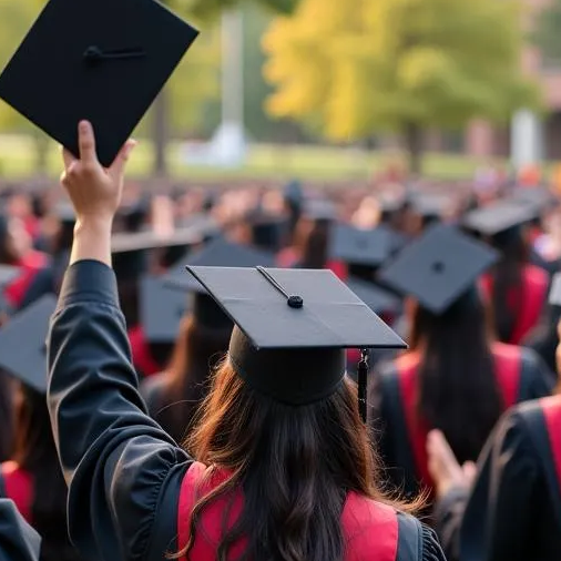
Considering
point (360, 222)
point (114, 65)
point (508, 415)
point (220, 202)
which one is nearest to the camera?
point (114, 65)

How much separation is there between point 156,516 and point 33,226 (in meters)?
11.4

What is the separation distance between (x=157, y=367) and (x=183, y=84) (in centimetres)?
5637

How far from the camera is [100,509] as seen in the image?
2268mm

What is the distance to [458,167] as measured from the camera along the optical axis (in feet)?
167

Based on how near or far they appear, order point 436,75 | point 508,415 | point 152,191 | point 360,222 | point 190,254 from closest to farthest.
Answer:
1. point 508,415
2. point 190,254
3. point 360,222
4. point 152,191
5. point 436,75

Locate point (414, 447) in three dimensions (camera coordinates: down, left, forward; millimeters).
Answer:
(603, -483, 4628)

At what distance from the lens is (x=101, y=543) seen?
2.24 meters

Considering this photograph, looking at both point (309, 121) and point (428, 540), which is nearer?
point (428, 540)

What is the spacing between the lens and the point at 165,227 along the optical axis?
9360mm

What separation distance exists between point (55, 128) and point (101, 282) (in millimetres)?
396

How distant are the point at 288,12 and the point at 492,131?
2786 cm

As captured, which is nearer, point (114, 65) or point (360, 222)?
point (114, 65)

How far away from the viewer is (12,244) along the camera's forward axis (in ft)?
26.3

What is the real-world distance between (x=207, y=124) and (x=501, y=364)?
72.0m

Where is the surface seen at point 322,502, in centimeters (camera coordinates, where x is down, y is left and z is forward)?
(36, -7, 206)

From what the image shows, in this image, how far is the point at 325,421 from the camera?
2.13m

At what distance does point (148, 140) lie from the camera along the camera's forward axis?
54691 millimetres

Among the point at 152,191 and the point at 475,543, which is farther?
the point at 152,191

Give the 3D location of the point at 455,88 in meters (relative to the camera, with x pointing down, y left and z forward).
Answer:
(-5.40, -4.92, 36.48)

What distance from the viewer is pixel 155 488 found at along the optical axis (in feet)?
7.09

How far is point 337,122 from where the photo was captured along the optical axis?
38.7m

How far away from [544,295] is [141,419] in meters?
5.34
